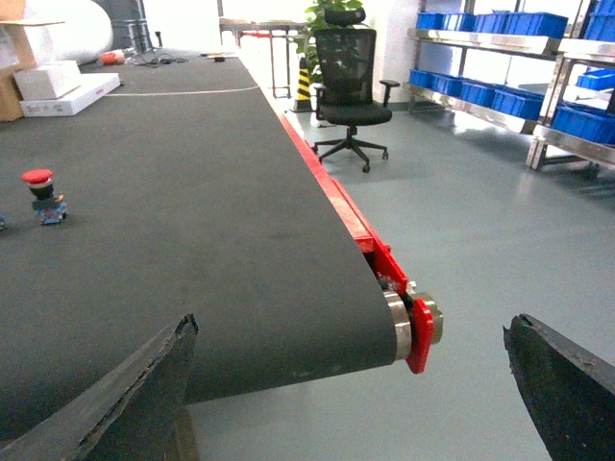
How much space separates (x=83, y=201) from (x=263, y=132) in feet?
1.677

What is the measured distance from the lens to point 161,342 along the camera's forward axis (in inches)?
3.38

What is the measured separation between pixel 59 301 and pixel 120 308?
3.01 inches

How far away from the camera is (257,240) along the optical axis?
0.564 meters

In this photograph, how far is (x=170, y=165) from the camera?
834 mm

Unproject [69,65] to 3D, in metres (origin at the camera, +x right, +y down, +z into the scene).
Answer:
(-0.824, -0.587, 1.297)

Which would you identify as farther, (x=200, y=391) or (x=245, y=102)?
(x=245, y=102)

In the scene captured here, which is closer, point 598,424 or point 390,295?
point 598,424

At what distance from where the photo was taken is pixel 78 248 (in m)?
0.538

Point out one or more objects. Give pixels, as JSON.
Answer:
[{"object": "shelving", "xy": [549, 94]}, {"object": "black office chair", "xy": [351, 82]}]

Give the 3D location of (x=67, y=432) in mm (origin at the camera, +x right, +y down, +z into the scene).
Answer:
(-40, 32, 63)

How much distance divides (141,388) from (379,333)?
15.17 inches

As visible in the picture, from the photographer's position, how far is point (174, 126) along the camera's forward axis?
1.093 meters

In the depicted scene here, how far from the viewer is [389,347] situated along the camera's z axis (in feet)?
1.441

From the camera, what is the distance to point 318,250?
544mm

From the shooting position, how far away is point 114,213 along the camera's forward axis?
0.630 m

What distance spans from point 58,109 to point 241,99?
574mm

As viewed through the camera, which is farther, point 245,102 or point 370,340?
point 245,102
